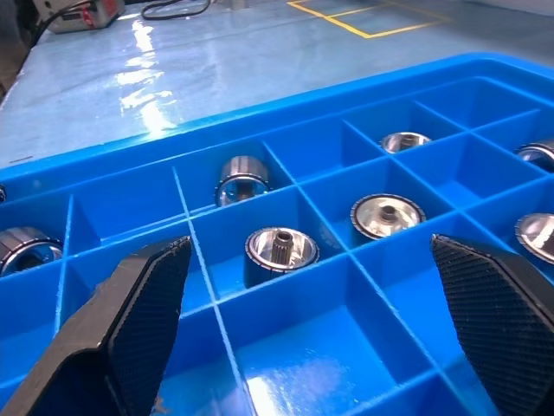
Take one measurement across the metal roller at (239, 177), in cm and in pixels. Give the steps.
Real size ≈ 2.8 cm
Edge pixels: (218, 184), (267, 169)
Size in the image = sqrt((267 - 218)^2 + (184 - 169)^2) = 51 px
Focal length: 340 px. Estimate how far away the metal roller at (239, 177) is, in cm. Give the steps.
Distance = focal length * real size / size in the image = 340 * 2.8 / 51 = 18.7 cm
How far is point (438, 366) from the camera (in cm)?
10.0
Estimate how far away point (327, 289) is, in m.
0.14
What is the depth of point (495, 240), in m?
0.12
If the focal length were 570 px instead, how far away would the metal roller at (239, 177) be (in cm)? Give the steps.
Distance = focal length * real size / size in the image = 570 * 2.8 / 51 = 31.3 cm
